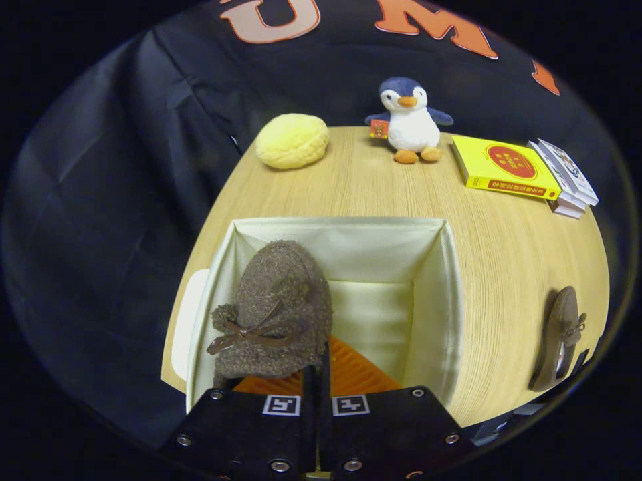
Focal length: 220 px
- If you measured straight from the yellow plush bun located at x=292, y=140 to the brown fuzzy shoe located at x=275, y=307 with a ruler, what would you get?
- 40.6 centimeters.
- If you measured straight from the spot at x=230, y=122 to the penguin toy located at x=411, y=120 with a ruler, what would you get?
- 72.4 centimeters.
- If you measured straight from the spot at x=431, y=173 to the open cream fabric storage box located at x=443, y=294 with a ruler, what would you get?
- 36.8 centimeters.
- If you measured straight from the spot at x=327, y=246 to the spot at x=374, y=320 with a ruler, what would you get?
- 14.2 centimeters.
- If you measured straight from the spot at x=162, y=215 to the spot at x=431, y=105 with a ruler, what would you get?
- 105.4 centimeters.
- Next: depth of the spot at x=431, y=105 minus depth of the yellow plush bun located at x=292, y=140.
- 6.9 centimeters.
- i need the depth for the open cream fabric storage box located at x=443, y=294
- 14.8 centimeters.
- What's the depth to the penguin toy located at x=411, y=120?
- 36.6 centimeters.
